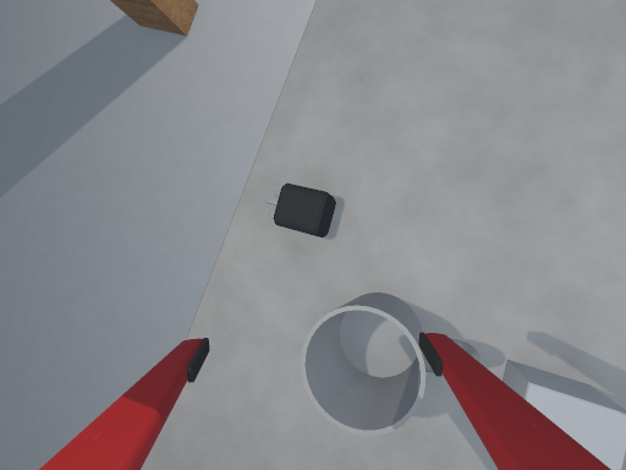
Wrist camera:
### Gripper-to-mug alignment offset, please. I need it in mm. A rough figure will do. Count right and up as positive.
[+51, -124]

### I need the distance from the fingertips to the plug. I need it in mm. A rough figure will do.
188

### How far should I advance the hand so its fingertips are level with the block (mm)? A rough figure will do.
69

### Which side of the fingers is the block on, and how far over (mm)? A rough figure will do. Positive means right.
+167

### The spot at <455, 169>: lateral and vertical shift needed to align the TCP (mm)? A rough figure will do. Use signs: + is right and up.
[+131, +50]

